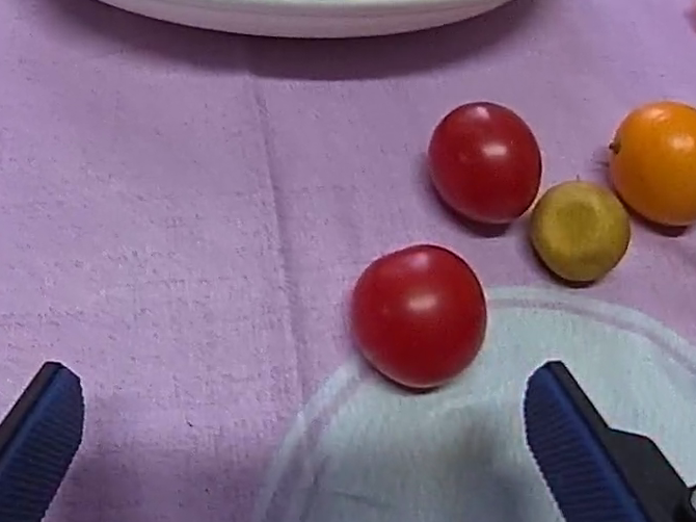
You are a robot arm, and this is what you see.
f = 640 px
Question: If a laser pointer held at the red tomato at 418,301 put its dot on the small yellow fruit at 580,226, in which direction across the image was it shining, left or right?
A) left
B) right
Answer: B

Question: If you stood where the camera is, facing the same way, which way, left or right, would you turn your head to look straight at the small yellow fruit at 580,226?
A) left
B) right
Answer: B

